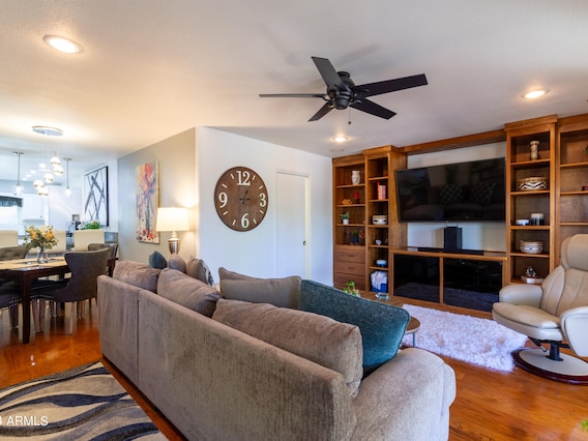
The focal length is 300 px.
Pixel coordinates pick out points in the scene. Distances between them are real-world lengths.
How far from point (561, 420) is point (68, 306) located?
5.40 meters

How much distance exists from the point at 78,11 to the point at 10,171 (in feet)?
25.0

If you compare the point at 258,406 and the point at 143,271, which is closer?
the point at 258,406

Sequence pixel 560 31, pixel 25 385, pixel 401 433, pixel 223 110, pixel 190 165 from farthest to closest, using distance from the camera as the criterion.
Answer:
pixel 190 165 → pixel 223 110 → pixel 25 385 → pixel 560 31 → pixel 401 433

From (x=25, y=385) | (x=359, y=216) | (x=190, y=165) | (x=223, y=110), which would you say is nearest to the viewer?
(x=25, y=385)

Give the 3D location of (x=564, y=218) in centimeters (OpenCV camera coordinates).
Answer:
(330, -2, 356)

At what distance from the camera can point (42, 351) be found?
2.86m

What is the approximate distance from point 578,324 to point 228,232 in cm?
352

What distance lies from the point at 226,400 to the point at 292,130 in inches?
125

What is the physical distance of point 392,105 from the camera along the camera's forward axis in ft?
9.67

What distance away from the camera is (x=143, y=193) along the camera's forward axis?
4.81 meters

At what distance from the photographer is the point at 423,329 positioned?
3.26 m

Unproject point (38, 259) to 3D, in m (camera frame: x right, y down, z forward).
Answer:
(-2.99, 0.46, 3.68)

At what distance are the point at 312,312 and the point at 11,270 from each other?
3393 millimetres

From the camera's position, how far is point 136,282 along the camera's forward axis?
2.29 metres

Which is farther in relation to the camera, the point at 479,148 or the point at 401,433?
the point at 479,148

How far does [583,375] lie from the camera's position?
2.25 meters

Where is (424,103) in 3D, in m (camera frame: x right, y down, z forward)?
(1.28, -1.14, 2.89)

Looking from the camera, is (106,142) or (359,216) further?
(359,216)

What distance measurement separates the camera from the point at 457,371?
2410 millimetres

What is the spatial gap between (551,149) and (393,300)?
2555mm

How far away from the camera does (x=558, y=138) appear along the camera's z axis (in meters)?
3.35

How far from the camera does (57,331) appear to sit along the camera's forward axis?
3.36 m
